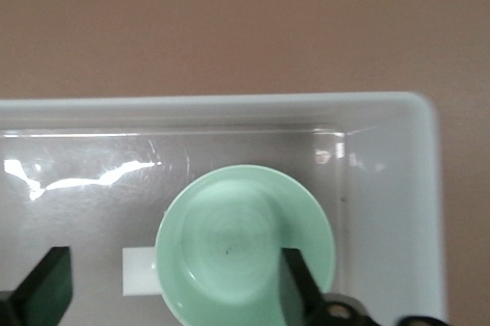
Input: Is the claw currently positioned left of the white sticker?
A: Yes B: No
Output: B
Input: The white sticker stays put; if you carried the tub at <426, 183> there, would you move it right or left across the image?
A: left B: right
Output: A
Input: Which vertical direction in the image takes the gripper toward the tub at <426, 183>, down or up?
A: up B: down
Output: A
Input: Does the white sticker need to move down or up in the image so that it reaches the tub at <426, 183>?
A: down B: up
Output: B
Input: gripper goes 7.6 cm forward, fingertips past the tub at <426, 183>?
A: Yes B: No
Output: A
